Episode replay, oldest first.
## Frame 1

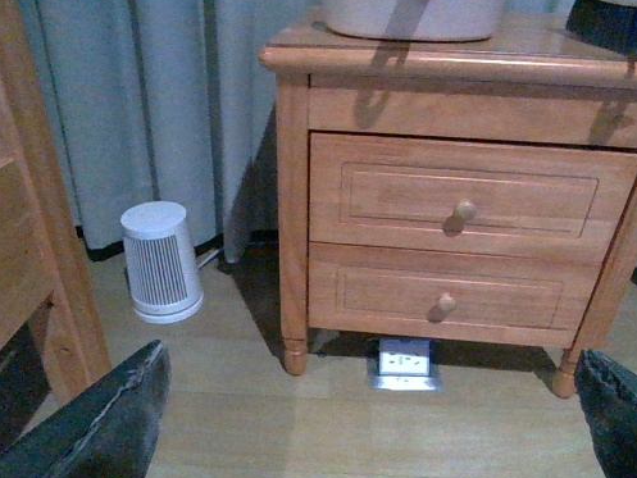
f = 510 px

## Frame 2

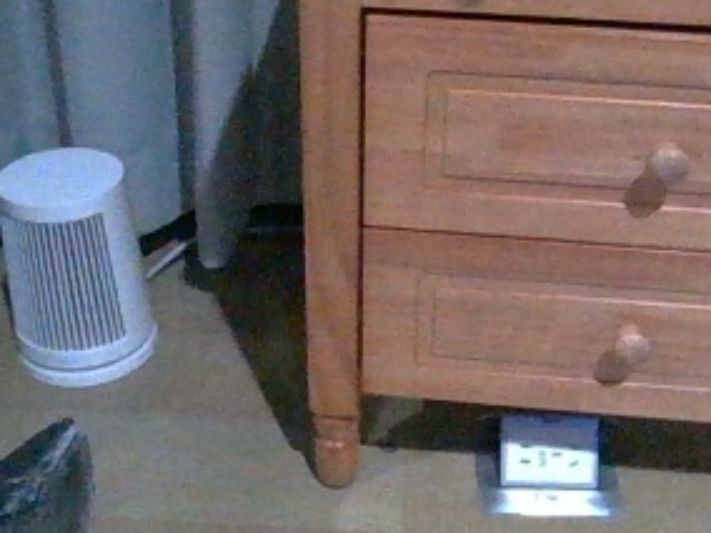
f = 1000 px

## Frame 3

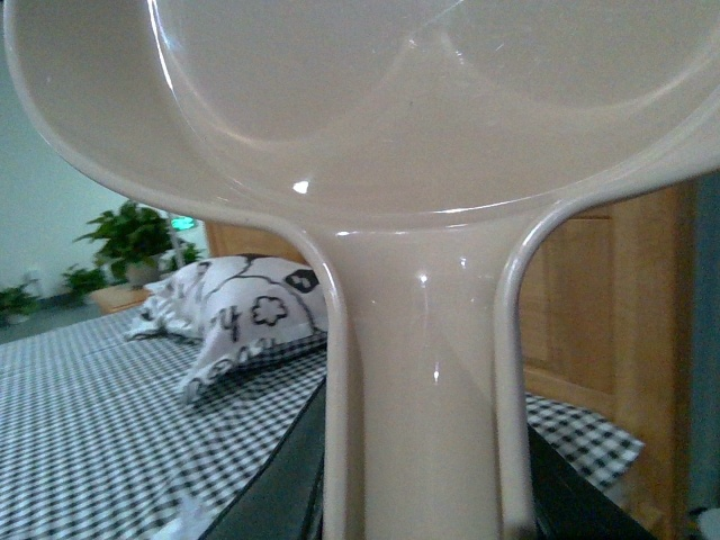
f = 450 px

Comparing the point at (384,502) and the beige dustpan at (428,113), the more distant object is the beige dustpan at (428,113).
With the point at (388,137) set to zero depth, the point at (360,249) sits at -4.8 cm.
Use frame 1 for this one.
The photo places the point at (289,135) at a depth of 60.4 cm.
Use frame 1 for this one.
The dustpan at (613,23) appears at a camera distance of 60.2 cm.
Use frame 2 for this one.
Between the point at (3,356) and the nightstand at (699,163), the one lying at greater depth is the point at (3,356).
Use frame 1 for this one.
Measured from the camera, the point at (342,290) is 73.1 cm away.
